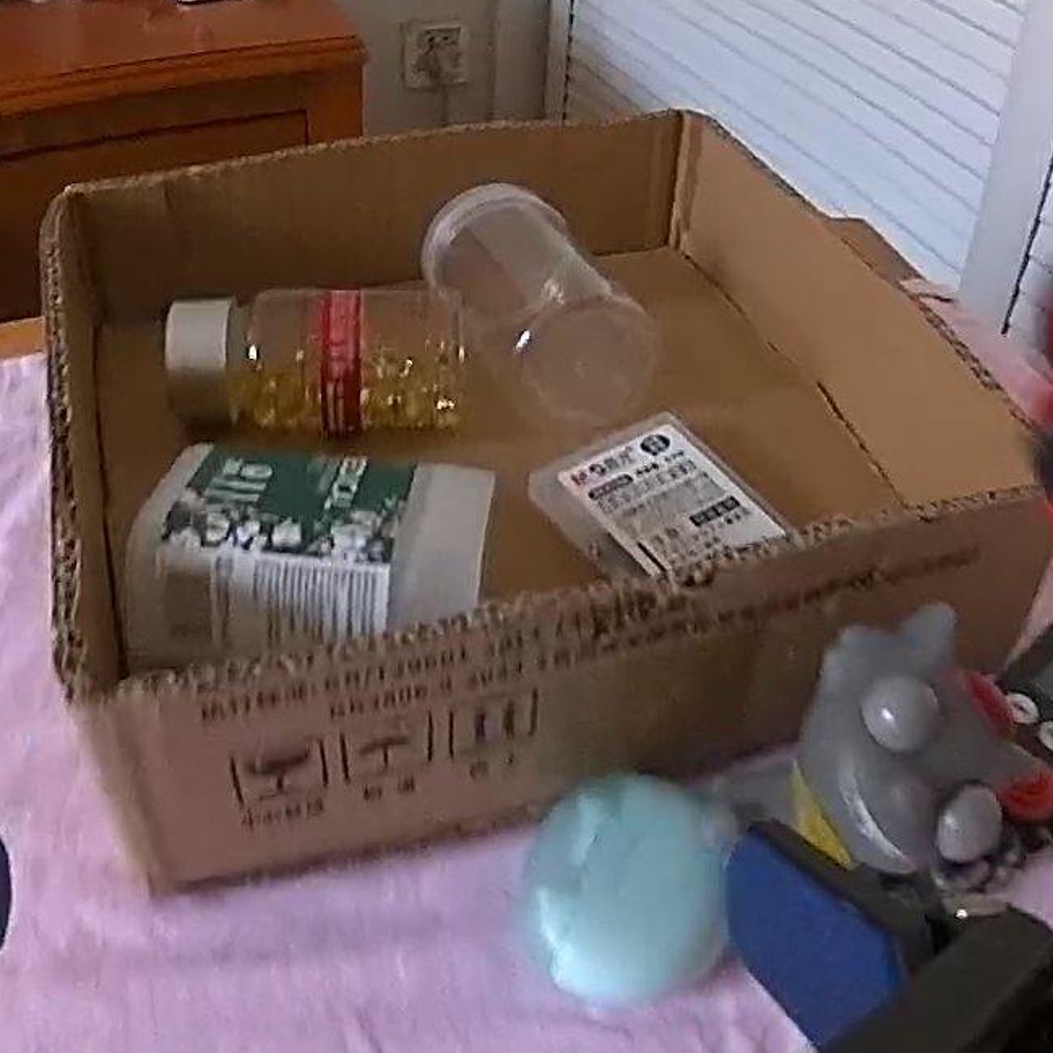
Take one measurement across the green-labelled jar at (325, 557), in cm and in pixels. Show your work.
Physical size ≈ 8.3 cm
Opposite edges: (125, 557), (482, 557)
Size in pixels = 482 − 125 = 357 px
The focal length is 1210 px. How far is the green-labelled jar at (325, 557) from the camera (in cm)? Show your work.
Distance from the camera = focal length × physical size / size in pixels = 1210 × 8.3 / 357 = 28.1 cm
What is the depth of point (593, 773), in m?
0.290
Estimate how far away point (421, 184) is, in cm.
44.2
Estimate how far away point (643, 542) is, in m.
0.329
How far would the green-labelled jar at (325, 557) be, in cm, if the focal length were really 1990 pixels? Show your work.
Distance from the camera = focal length × physical size / size in pixels = 1990 × 8.3 / 357 = 46.3 cm
